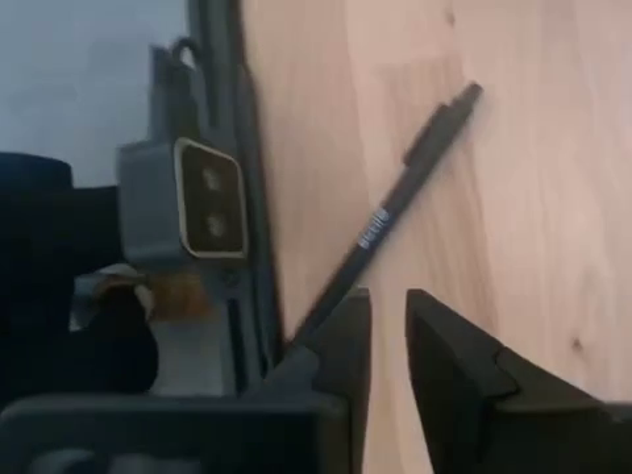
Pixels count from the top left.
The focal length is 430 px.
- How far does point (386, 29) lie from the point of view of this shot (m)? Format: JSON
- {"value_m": 0.186}
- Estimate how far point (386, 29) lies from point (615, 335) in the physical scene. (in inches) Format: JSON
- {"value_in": 6.2}
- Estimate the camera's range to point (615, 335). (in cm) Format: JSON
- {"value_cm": 16.0}
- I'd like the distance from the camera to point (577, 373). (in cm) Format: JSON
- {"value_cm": 16.3}
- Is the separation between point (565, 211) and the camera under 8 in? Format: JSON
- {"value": true}
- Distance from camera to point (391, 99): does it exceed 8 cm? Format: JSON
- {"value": true}
